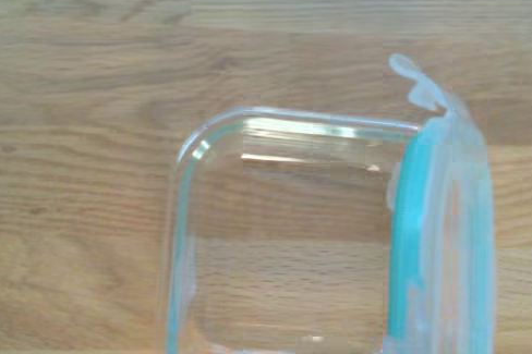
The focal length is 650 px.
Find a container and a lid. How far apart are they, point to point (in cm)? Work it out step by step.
Container: pixel (326, 233), depth ≈ 31.6 cm
Lid: pixel (443, 242), depth ≈ 31.9 cm
Gap in the image plane ≈ 5.7 cm
Depth gap = 31.9 - 31.6 = 0.3 cm
Total distance = √(gap in the image plane² + depth gap²) = √(5.7² + 0.3²) = 5.7 cm
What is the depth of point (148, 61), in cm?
31.2
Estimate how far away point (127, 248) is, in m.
0.303
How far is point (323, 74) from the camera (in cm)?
32.3
